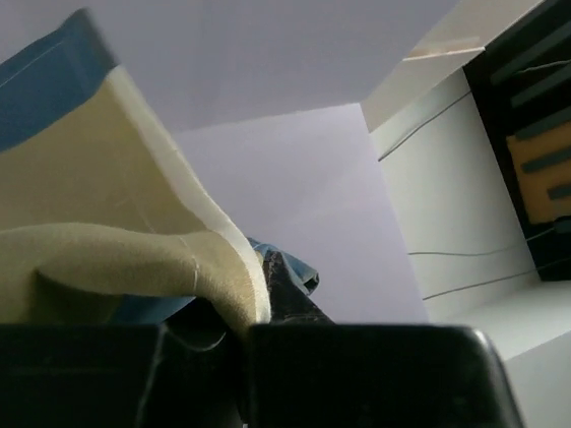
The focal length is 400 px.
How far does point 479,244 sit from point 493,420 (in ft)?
5.560

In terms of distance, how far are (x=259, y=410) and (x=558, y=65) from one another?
5.310 feet

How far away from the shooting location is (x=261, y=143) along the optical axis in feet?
2.747

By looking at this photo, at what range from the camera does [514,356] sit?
38.95 inches

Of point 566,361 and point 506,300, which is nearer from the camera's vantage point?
point 566,361

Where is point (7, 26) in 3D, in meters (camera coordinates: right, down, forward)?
(-0.320, -0.216, 0.447)

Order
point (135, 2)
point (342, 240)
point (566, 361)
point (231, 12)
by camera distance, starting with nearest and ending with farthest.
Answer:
point (135, 2)
point (231, 12)
point (342, 240)
point (566, 361)

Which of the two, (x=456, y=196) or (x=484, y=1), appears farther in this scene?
(x=456, y=196)

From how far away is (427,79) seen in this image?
3.221 feet

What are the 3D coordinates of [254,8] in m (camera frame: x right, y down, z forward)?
(-0.040, -0.265, 0.510)

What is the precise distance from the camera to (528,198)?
60.56 inches

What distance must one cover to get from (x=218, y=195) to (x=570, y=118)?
120.6 cm

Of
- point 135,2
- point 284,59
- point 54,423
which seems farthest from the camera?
point 284,59

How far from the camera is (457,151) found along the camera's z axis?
5.133 feet

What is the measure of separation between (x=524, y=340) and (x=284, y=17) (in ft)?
3.401

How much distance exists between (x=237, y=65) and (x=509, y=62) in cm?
123.5

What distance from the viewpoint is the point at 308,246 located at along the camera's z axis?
84.8 centimetres

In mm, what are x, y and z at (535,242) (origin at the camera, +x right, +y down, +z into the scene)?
(991, 113, 1587)

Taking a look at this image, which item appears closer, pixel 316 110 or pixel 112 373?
pixel 112 373

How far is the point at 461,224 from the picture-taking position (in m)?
1.538

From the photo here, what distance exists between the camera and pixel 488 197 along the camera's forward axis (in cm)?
158.9

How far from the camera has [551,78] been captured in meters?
1.320
